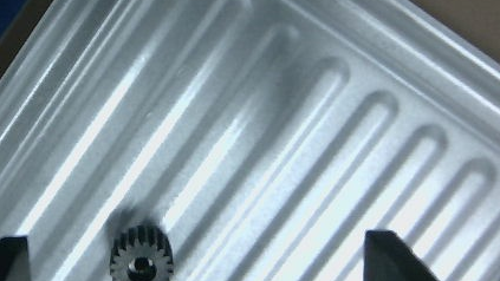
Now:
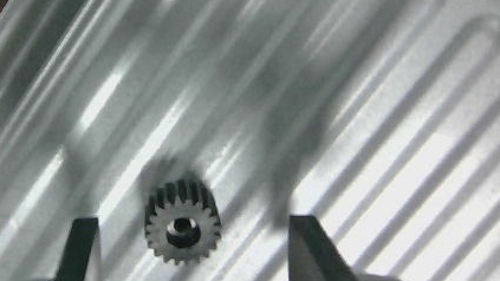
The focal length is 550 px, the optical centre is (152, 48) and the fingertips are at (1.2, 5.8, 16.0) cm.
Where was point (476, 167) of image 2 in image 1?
[382, 213]
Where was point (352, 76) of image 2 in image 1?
[278, 138]
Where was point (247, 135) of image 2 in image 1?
[195, 187]
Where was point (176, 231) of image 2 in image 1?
[136, 269]
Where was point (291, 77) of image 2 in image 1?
[229, 139]
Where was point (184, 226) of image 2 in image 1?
[143, 264]
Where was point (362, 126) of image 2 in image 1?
[288, 180]
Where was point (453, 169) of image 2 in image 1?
[363, 215]
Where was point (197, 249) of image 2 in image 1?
out of view
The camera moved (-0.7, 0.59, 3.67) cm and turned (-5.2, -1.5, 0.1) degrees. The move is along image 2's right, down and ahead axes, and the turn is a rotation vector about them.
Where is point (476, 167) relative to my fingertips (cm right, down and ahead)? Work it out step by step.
In image 1: (382, 213)
Lens distortion: small
Corrected for the turn = (382, 213) rotated by (5.2, 1.5, -0.1) degrees = (394, 161)
Shift in x = 394 − 476 = -82 px
Pixels from centre = 394 − 152 = 242 px
Depth = (focal length × move right − pixels from centre × move ahead) ÷ shift = (550 × (-0.7) − 242 × 3.67) ÷ (-82) = (-385 − 888.14) ÷ (-82) = -1273.14 ÷ (-82) = 15.5 cm
Right of the camera = (x − centre x) × depth ÷ focal length = (476 − 152) × 15.5 ÷ 550 = 9.1 cm
Down from the camera = (y − centre y) × depth ÷ focal length = (167 − 48) × 15.5 ÷ 550 = 3.4 cm
From the fingertips = (right, down, depth) − fingertips = (9.1, 3.4, 15.5) − (1.2, 5.8, 16.0) = (7.9, -2.4, -0.5) cm
Between the fingers? no
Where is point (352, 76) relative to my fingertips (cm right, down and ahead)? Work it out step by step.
In image 1: (278, 138)
Lens distortion: small
Corrected for the turn = (278, 138) rotated by (5.2, 1.5, -0.1) degrees = (292, 88)
Shift in x = 292 − 352 = -60 px
Pixels from centre = 292 − 152 = 140 px
Depth = (focal length × move right − pixels from centre × move ahead) ÷ shift = (550 × (-0.7) − 140 × 3.67) ÷ (-60) = (-385 − 513.8) ÷ (-60) = -898.8 ÷ (-60) = 15.0 cm
Right of the camera = (x − centre x) × depth ÷ focal length = (352 − 152) × 15.0 ÷ 550 = 5.5 cm
Down from the camera = (y − centre y) × depth ÷ focal length = (76 − 48) × 15.0 ÷ 550 = 0.8 cm
From the fingertips = (right, down, depth) − fingertips = (5.5, 0.8, 15.0) − (1.2, 5.8, 16.0) = (4.3, -5.0, -1.0) cm
Between the fingers? no
